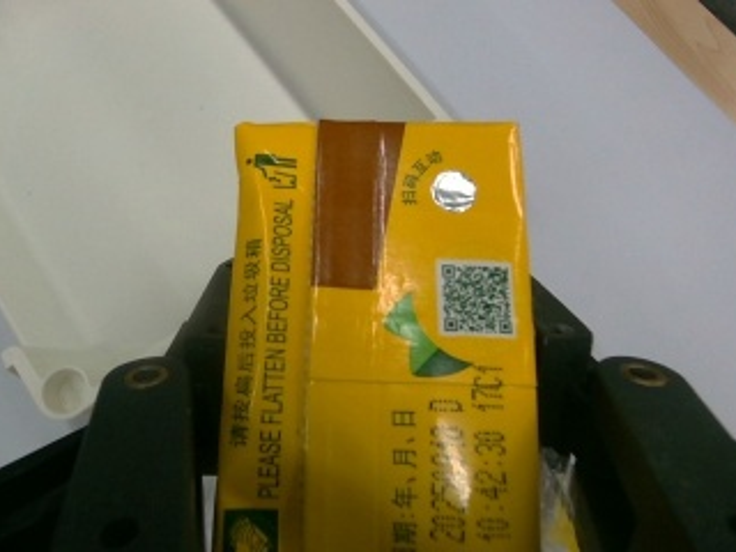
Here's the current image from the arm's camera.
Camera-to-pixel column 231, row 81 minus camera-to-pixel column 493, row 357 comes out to 219 millimetres.
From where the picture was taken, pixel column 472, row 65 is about 311 millimetres away.
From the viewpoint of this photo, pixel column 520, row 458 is 71 millimetres away.
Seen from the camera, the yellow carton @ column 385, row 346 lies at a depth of 73 millimetres.
